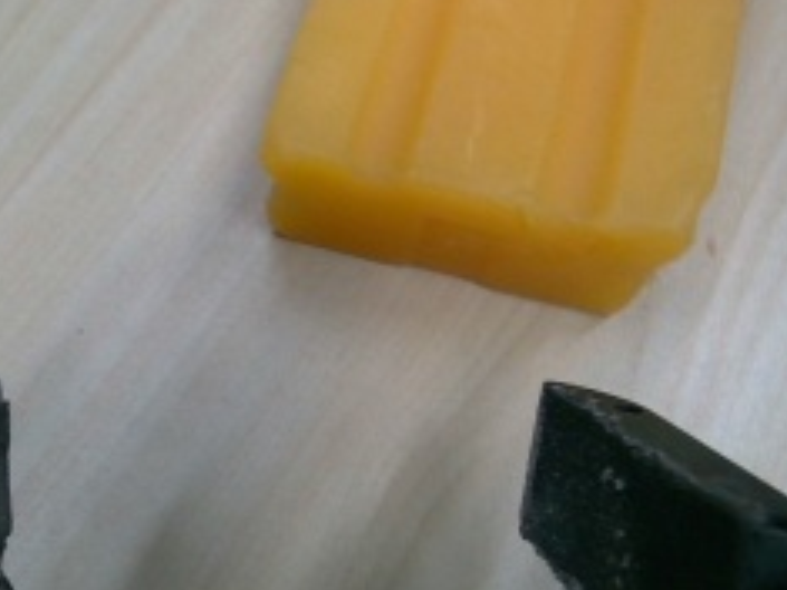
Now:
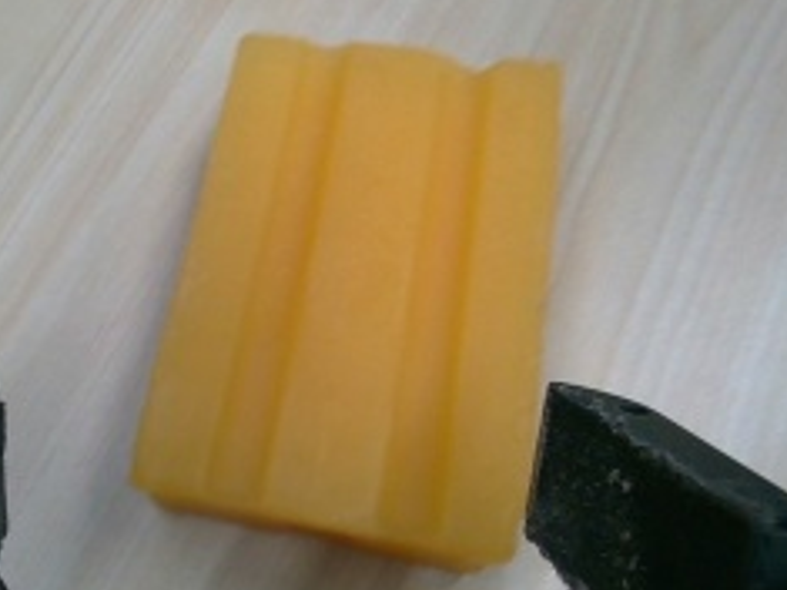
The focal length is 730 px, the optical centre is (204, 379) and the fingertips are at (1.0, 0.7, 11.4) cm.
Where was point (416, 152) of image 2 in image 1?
out of view
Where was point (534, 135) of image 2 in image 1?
out of view
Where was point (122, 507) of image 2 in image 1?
[232, 233]
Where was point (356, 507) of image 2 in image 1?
[516, 181]
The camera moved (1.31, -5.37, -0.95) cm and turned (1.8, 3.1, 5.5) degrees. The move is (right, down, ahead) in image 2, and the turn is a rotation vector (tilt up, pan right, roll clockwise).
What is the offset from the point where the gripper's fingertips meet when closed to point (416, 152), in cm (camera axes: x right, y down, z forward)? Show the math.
In image 1: out of view, so can't triangulate
Depth by eye ≈ 14.9 cm
Right of the camera = (x − centre x) × depth / focal length = (416 − 204) × 14.9 / 730 = 4.3 cm
Down from the camera = (y − centre y) × depth / focal length = (152 − 379) × 14.9 / 730 = -4.6 cm
Offset = (right, down, depth) − fingertips = (4.3, -4.6, 14.9) − (1.0, 0.7, 11.4) = (3.3, -5.3, 3.5) cm
Between the fingers? no
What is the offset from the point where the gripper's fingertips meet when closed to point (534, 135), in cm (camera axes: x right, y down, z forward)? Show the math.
In image 1: out of view, so can't triangulate
Depth by eye ≈ 14.9 cm
Right of the camera = (x − centre x) × depth / focal length = (534 − 204) × 14.9 / 730 = 6.7 cm
Down from the camera = (y − centre y) × depth / focal length = (135 − 379) × 14.9 / 730 = -5.0 cm
Offset = (right, down, depth) − fingertips = (6.7, -5.0, 14.9) − (1.0, 0.7, 11.4) = (5.7, -5.7, 3.5) cm
Between the fingers? no
